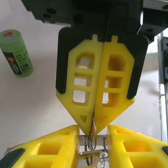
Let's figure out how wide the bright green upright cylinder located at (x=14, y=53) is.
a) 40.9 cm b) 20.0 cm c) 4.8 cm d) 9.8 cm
c) 4.8 cm
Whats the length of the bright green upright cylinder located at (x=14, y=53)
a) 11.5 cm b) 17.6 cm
a) 11.5 cm
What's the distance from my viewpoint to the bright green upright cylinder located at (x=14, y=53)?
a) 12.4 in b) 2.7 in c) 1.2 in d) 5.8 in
a) 12.4 in
